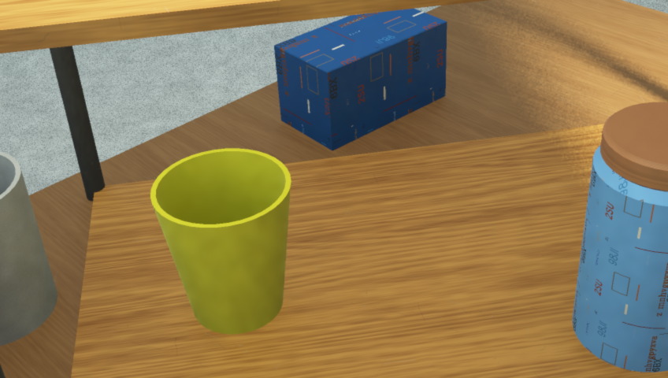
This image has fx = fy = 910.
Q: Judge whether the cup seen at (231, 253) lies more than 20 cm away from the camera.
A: yes
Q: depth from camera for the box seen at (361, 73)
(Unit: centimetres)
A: 70.6 cm
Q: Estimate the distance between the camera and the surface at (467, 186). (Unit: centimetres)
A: 65.8 cm
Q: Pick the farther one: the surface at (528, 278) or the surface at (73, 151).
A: the surface at (73, 151)
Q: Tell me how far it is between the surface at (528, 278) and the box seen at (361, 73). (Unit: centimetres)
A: 22.3 cm
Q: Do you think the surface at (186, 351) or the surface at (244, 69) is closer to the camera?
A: the surface at (186, 351)
